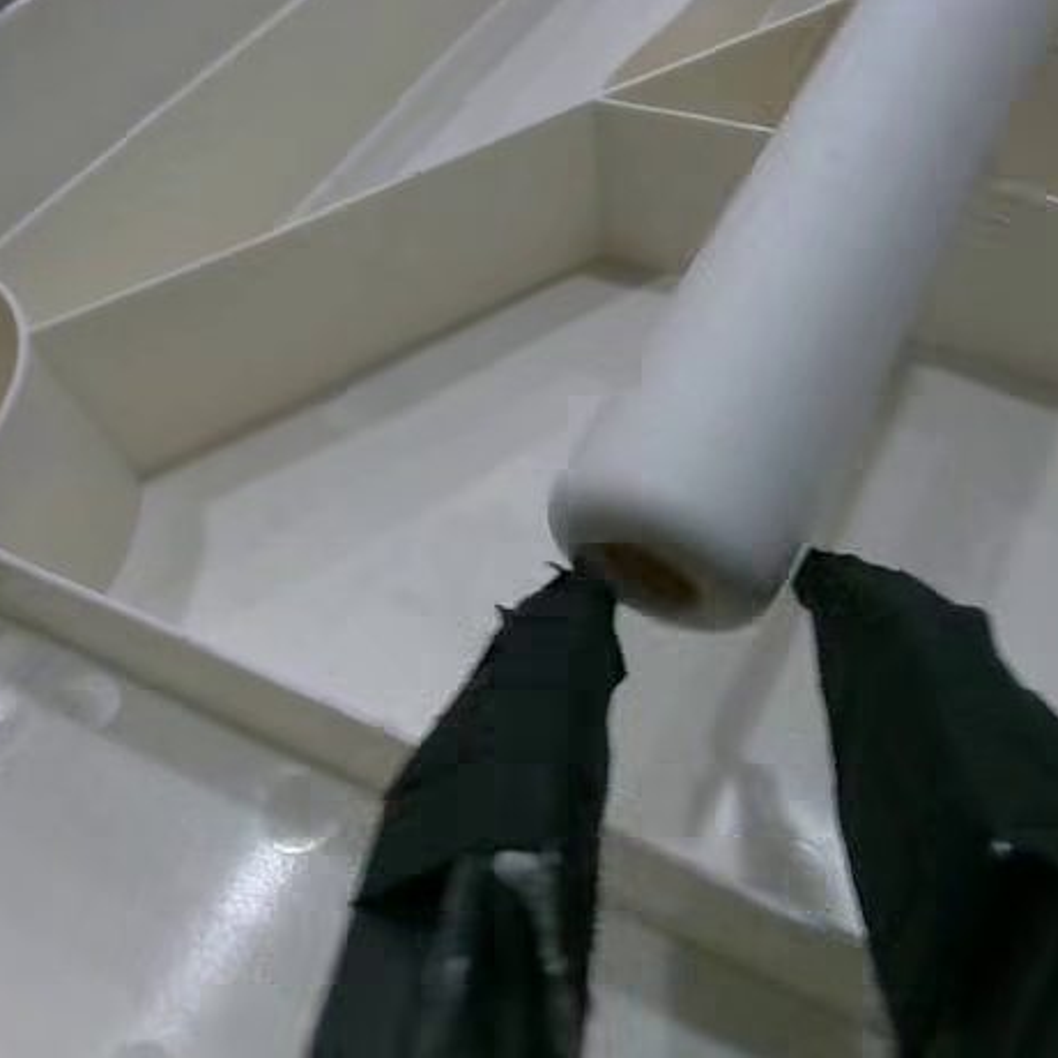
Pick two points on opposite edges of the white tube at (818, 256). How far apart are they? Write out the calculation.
Actual size ≈ 2.7 cm
Edge pixels: (731, 203), (915, 314)
Size in the image = √((915 − 731)² + (314 − 203)²) = 215 px
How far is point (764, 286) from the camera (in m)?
0.11
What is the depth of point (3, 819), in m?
0.15
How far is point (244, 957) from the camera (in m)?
0.14
